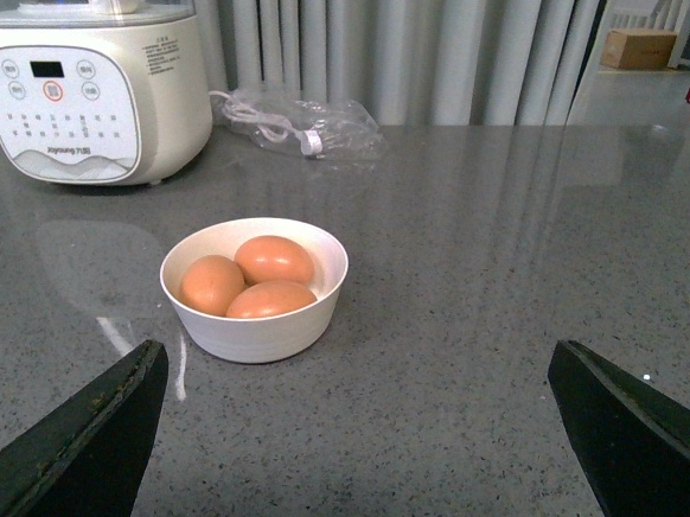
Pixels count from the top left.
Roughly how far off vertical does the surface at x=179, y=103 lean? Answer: 1 deg
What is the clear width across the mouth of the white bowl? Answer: 10.9cm
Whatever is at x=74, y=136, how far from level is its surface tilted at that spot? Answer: 89 deg
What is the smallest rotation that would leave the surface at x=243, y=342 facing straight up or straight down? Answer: 73 deg
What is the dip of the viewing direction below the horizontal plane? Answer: 32 deg
